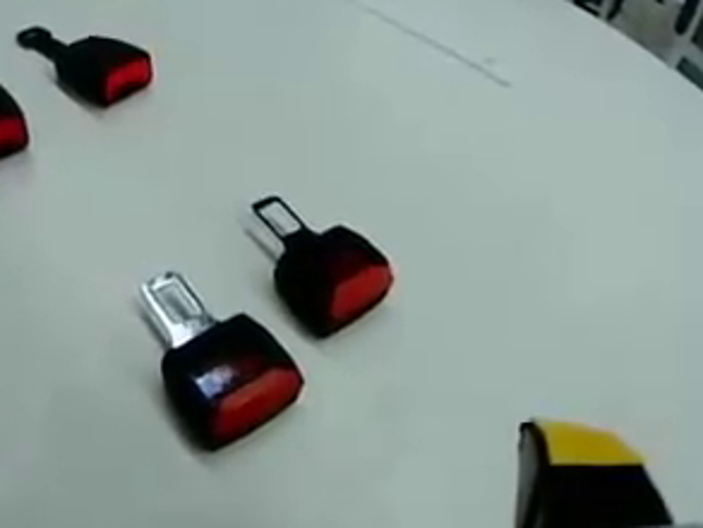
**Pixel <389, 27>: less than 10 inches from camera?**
no

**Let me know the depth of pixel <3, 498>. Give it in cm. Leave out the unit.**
15.6

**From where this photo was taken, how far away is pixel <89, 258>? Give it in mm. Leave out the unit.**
241

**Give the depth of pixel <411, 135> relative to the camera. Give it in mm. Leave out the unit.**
395

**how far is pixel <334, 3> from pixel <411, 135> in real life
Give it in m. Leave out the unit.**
0.262

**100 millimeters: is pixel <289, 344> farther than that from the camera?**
yes

